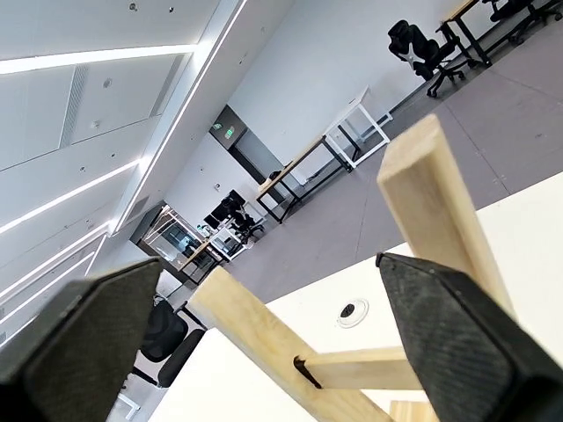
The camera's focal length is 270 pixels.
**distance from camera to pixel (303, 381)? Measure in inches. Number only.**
6.7

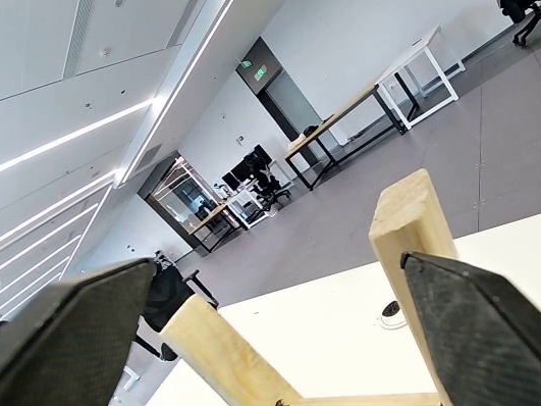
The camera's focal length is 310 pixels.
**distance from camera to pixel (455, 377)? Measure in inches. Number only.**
2.7

